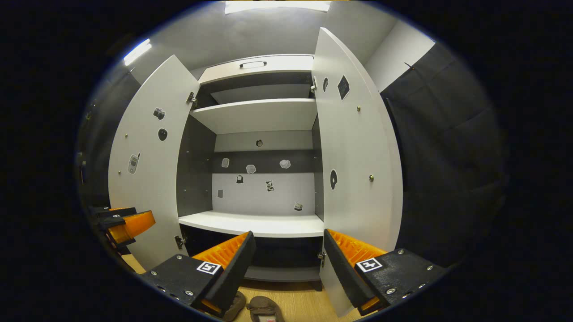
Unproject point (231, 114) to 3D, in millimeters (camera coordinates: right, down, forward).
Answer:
(-216, -221, 492)

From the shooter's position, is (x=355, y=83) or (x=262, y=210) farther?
(x=262, y=210)

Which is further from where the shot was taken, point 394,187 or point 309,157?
point 309,157

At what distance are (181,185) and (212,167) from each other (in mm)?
255

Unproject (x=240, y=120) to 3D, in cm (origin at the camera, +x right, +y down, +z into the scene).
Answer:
(-19.7, -21.2, 54.6)

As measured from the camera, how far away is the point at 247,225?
1.336 feet

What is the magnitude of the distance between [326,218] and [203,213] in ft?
1.662

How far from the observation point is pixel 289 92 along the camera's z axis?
57.5 centimetres

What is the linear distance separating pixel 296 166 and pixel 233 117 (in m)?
0.372

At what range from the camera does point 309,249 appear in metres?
0.541

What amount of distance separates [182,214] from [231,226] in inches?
8.42

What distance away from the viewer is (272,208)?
621 mm

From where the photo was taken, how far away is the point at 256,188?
0.638 meters

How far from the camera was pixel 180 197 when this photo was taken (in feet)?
1.290

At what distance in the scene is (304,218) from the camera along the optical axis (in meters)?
0.514

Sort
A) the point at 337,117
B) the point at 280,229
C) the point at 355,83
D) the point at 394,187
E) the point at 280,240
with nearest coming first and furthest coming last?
the point at 394,187 < the point at 355,83 < the point at 337,117 < the point at 280,229 < the point at 280,240

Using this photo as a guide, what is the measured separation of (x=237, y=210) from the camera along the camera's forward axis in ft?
2.017

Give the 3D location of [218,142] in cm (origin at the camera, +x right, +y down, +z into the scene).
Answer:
(-36.1, -13.2, 67.4)

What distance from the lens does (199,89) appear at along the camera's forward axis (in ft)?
1.425

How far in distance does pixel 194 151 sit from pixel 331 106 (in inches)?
20.96

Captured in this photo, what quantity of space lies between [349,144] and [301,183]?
1.517ft

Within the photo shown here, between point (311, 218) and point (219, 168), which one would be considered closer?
point (311, 218)

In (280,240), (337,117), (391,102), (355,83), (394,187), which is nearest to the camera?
(394,187)
